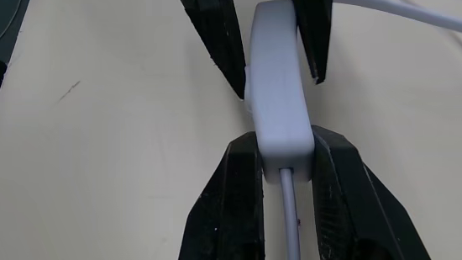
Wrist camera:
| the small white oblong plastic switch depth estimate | 91 mm |
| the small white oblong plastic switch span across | 15 mm |
